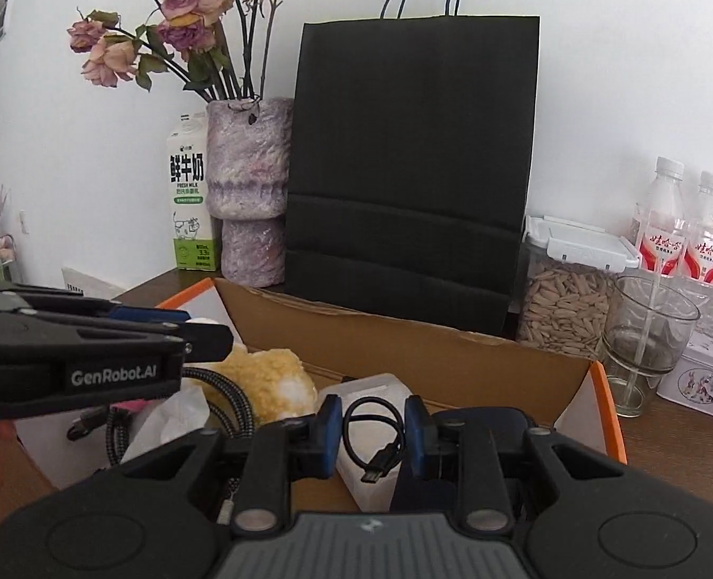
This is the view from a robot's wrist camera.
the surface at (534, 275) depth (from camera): 34.3 cm
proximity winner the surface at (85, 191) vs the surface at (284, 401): the surface at (284, 401)
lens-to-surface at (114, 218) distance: 77.5 cm
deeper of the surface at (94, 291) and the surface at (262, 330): the surface at (94, 291)
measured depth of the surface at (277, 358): 23.6 cm
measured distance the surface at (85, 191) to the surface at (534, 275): 100.0 cm
